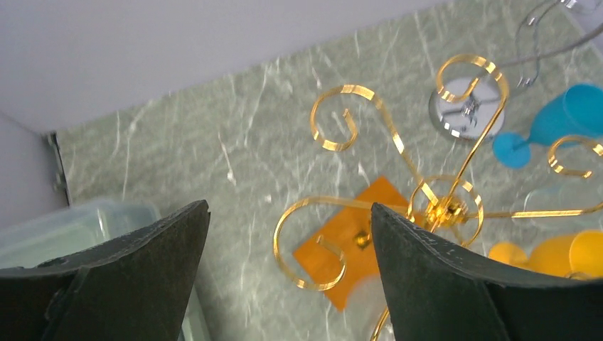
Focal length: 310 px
[request] Distance of the point at [128, 168] from the lens? Round it. Answer in a sentence.
[reply] The picture puts the point at [128, 168] at a depth of 56 cm.
[request] Give me the depth of the point at [220, 204]. Round it. Answer in a sentence.
[reply] The camera sees the point at [220, 204] at a depth of 54 cm.
[request] Which one is deeper in the image, the point at [332, 34] or the point at [377, 278]? Answer in a sentence.
[reply] Given the point at [377, 278] and the point at [332, 34], the farther one from the lens is the point at [332, 34].
[request] The point at [497, 253] is how far from the camera? Round it. Answer in a sentence.
[reply] In this image, the depth of the point at [497, 253] is roughly 54 cm.
